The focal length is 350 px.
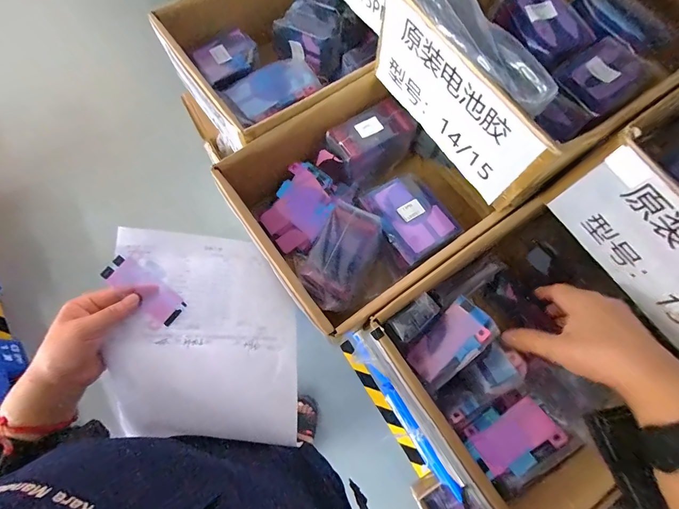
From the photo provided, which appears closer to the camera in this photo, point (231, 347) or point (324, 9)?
point (231, 347)

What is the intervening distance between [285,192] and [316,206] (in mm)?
44

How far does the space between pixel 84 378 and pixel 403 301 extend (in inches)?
13.39

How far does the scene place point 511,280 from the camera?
432mm

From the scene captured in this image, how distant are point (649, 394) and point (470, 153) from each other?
0.789ft

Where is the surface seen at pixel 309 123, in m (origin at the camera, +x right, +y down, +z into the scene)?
(-0.035, -0.152, 0.409)

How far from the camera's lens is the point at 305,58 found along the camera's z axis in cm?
49.8

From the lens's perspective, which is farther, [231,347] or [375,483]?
[375,483]

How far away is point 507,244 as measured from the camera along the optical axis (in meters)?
0.435

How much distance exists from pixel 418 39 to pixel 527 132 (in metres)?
0.130

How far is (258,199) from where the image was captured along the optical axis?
1.439ft

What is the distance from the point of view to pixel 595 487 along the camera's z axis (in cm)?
29.5

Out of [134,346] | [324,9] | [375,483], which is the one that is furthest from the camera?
[375,483]

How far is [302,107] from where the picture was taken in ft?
1.293

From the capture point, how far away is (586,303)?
1.087 ft

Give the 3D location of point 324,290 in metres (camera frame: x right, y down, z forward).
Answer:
(-0.015, 0.036, 0.353)

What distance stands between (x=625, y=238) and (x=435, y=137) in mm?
196

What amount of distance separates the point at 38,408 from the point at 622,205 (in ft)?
1.864

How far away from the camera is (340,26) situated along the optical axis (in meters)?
0.483

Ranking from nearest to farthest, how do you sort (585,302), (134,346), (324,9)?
1. (585,302)
2. (134,346)
3. (324,9)

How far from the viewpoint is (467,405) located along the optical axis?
363 millimetres

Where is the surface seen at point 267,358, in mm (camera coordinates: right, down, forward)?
(-84, 121, 411)

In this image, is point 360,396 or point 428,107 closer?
point 428,107
